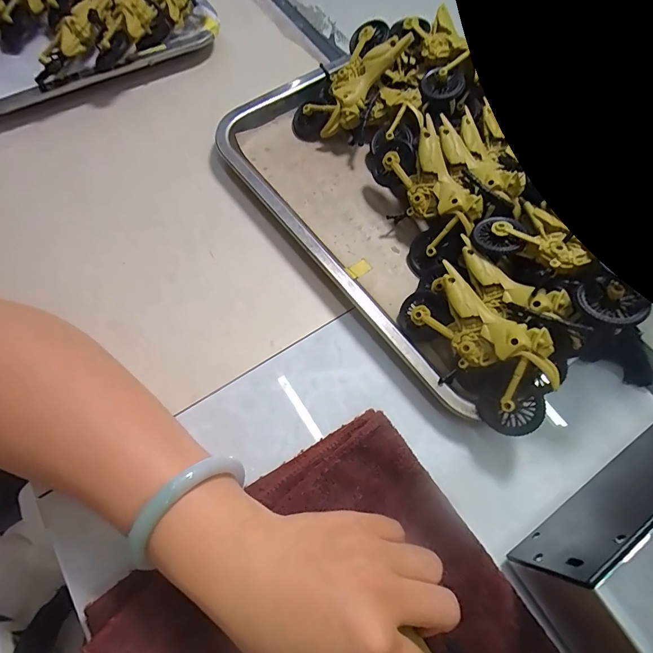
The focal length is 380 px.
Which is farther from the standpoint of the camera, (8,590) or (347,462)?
(8,590)

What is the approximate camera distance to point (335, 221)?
1.071ft

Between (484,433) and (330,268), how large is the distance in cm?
16.6

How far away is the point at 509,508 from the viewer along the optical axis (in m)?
0.248

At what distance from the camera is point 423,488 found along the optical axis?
0.777 feet

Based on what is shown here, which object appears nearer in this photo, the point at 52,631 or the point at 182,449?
the point at 182,449

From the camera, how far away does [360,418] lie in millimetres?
255

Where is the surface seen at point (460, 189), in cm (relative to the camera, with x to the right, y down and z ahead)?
(10.3, -10.5, 28.9)

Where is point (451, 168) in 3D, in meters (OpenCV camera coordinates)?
(0.102, -0.128, 0.306)

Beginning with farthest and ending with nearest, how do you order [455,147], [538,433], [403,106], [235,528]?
1. [403,106]
2. [455,147]
3. [538,433]
4. [235,528]

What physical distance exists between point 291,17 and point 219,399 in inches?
17.76

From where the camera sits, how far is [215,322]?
1.052 feet

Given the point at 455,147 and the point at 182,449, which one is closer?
the point at 182,449

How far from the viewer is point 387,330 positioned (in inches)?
10.91

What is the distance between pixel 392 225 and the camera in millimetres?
330

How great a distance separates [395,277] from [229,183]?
0.170m

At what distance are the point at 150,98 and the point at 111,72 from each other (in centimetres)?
4.2

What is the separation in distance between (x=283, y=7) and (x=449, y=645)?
2.016 ft

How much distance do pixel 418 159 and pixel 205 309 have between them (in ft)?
0.688

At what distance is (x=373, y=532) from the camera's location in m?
0.199

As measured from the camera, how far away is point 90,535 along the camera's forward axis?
8.95 inches

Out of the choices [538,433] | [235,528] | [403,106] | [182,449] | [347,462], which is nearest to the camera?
[235,528]

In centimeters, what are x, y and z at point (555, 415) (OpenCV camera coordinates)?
(16.9, 6.6, 27.8)
